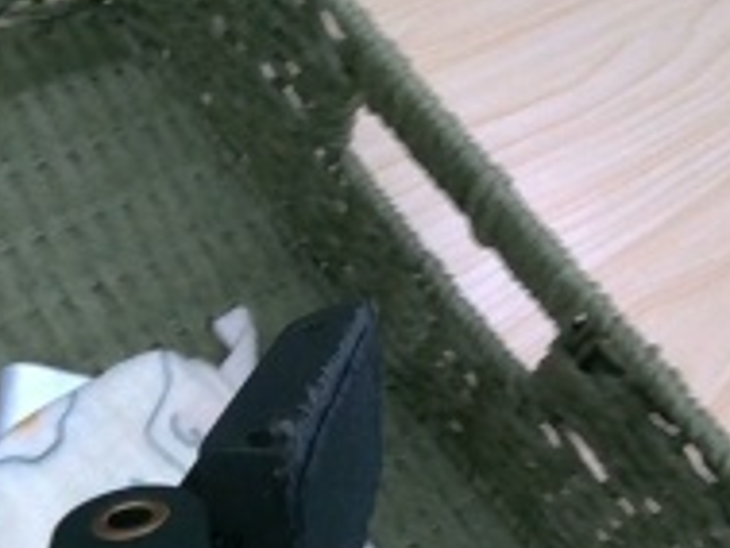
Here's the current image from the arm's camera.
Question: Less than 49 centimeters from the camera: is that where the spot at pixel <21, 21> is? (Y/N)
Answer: Y

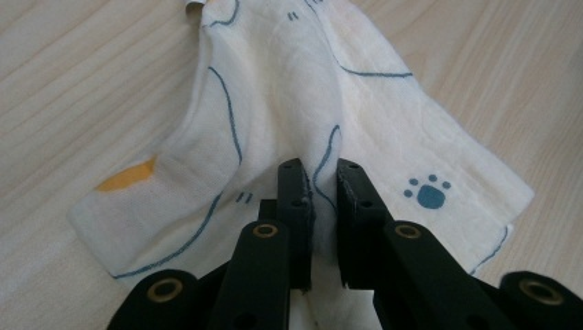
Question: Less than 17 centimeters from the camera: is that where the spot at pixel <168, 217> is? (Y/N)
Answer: Y

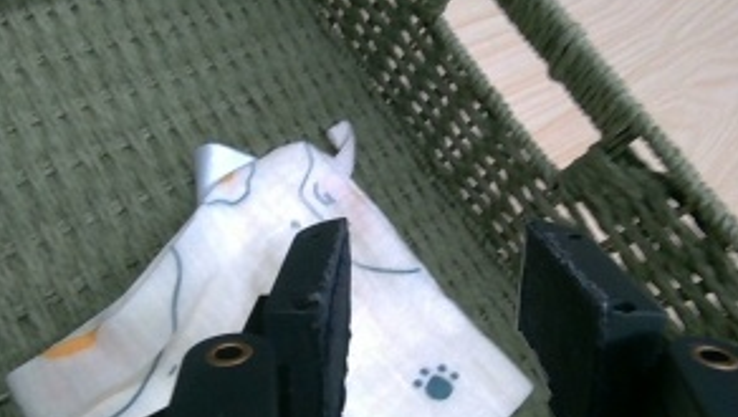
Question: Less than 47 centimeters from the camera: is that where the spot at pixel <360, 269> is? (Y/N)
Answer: Y

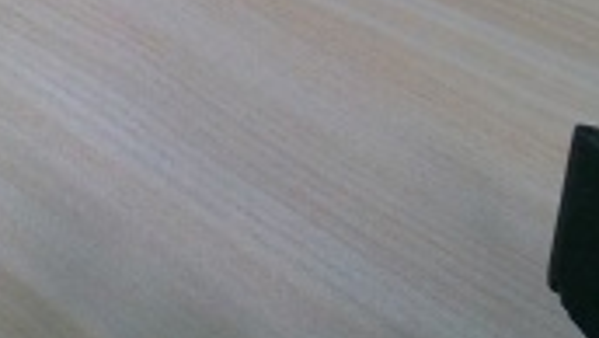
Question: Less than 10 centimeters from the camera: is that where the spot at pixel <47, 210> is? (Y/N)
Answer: N

